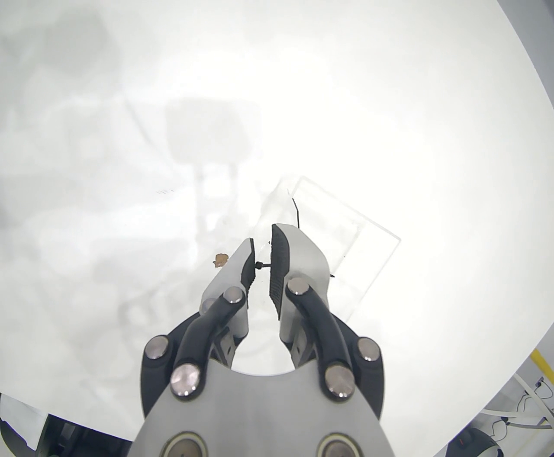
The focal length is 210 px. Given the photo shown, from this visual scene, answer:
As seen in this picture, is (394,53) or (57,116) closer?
(57,116)

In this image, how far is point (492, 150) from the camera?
0.690ft

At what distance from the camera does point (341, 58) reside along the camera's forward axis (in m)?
0.16

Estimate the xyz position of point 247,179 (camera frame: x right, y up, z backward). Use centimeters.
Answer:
(-1.7, 4.1, -17.3)

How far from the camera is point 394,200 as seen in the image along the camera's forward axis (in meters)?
0.20

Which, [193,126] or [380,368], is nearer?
[380,368]

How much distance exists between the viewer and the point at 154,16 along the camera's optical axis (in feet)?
0.43

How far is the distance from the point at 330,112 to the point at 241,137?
7.8cm

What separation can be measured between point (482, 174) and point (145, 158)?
0.34m

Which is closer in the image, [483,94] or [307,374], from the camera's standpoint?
[307,374]

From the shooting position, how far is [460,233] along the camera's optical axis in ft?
0.75

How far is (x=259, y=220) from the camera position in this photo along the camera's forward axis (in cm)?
18.4

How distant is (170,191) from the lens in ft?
0.54

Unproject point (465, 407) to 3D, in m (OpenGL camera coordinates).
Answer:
(0.343, -0.302, -0.326)

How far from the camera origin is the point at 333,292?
8.52 inches

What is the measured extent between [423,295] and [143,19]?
36.8cm

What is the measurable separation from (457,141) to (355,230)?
0.14m

